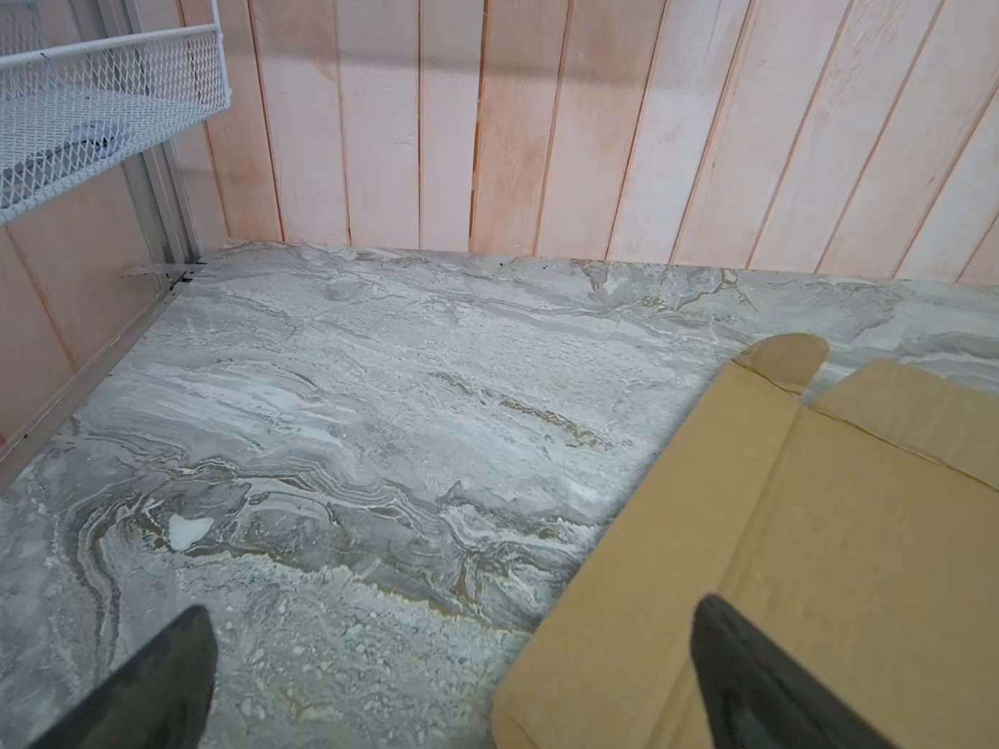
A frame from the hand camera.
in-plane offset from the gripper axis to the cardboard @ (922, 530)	Right 25.2 cm; down 10.5 cm
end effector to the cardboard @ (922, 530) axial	12.4 cm
